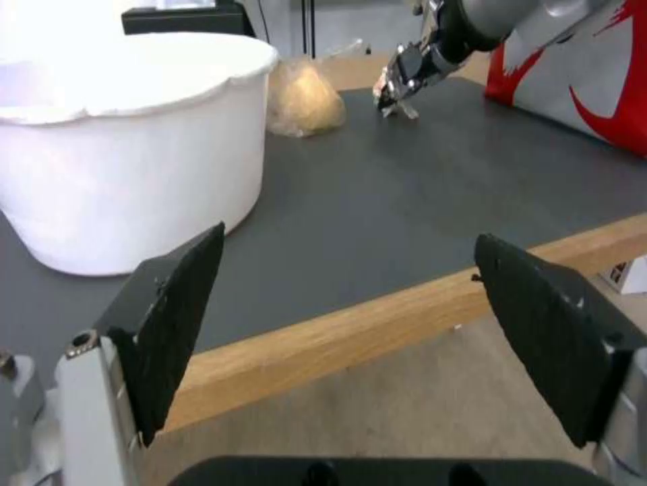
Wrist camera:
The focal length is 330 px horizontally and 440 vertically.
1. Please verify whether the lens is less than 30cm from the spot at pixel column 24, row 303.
yes
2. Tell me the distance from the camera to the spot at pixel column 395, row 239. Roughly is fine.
26cm
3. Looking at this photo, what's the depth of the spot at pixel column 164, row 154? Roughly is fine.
19cm
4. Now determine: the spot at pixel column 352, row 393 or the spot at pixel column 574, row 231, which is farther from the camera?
the spot at pixel column 352, row 393
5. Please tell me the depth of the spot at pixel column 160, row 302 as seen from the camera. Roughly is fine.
9cm
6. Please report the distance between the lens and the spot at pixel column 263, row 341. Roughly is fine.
19cm
